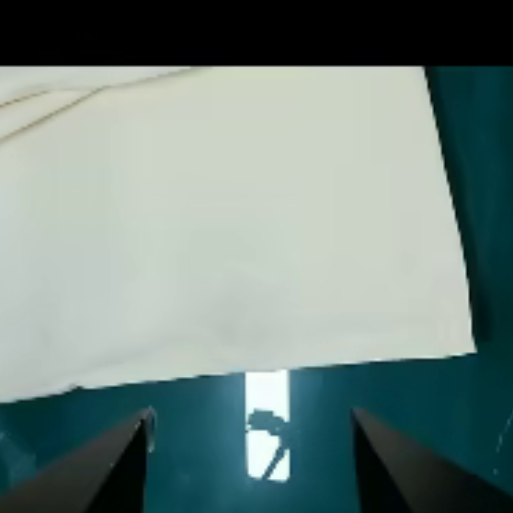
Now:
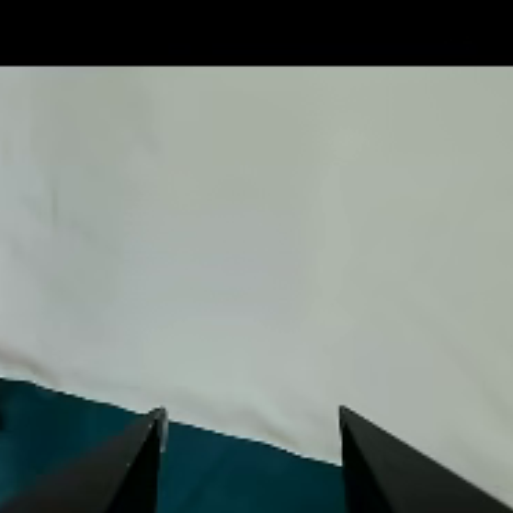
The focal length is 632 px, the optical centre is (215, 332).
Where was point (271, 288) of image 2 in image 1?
[191, 327]
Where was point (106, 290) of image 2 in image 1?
[50, 356]
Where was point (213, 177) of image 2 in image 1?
[130, 239]
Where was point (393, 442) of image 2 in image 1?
on the gripper
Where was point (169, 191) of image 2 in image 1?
[96, 257]
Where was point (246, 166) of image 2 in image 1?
[156, 225]
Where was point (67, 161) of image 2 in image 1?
[8, 245]
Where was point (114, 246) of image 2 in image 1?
[54, 314]
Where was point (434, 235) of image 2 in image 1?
[315, 257]
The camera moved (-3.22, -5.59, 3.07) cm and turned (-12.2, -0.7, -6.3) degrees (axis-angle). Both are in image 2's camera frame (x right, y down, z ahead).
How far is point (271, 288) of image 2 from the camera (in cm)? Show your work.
Same point in image 1: (191, 327)
Lens distortion: small
With the camera's turn undone = (191, 327) rotated by (12.2, 0.7, 6.3) degrees = (206, 188)
Shift in y = 188 − 288 = -100 px
Pixels from centre = 188 − 332 = -144 px
Depth = (focal length × move down − pixels from centre × move ahead) ÷ shift = (632 × (-5.59) − (-144) × 3.07) ÷ (-100) = (-3532.88 − (-442.08)) ÷ (-100) = -3090.8 ÷ (-100) = 30.9 cm
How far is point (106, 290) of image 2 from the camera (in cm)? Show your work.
Same point in image 1: (50, 356)
Lens distortion: small
With the camera's turn undone = (50, 356) rotated by (12.2, 0.7, 6.3) degrees = (61, 202)
Shift in y = 202 − 290 = -88 px
Pixels from centre = 202 − 332 = -130 px
Depth = (focal length × move down − pixels from centre × move ahead) ÷ shift = (632 × (-5.59) − (-130) × 3.07) ÷ (-88) = (-3532.88 − (-399.1)) ÷ (-88) = -3133.78 ÷ (-88) = 35.6 cm
